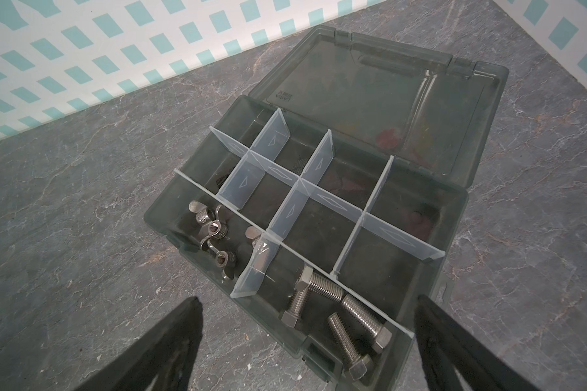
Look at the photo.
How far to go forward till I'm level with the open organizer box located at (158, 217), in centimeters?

Approximately 16.7 cm.

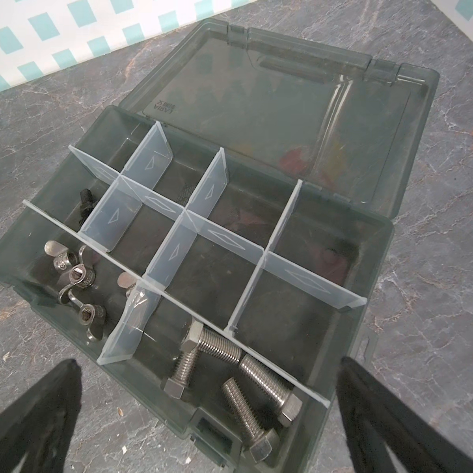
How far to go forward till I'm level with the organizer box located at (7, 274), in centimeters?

Approximately 14.6 cm.

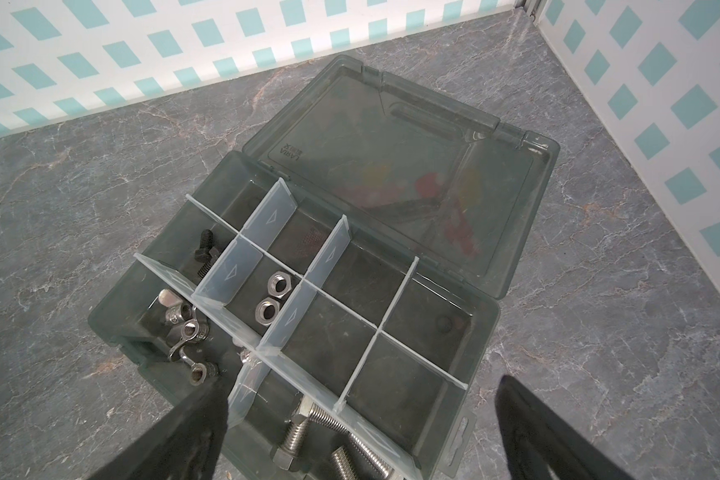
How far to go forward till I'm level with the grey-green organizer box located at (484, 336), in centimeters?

Approximately 10.0 cm.

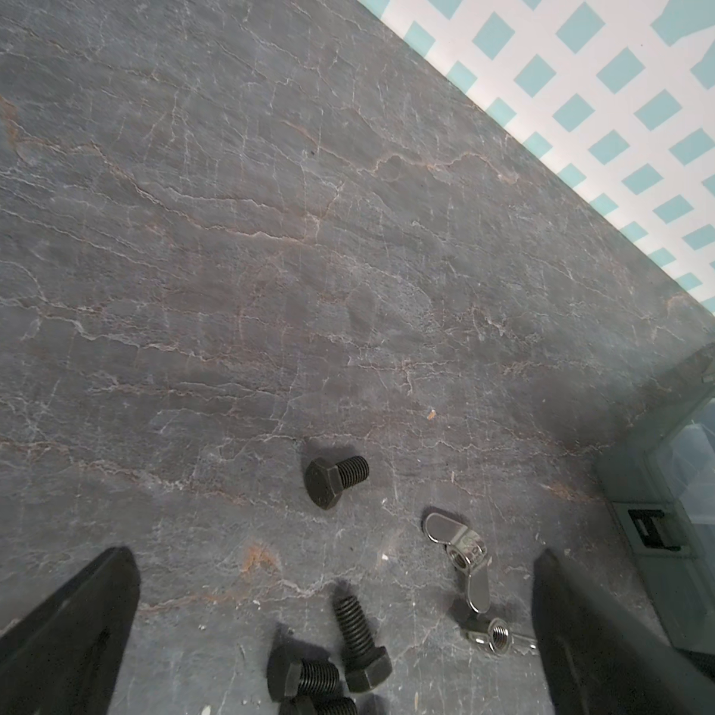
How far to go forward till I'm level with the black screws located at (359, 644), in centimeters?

Approximately 5.0 cm.

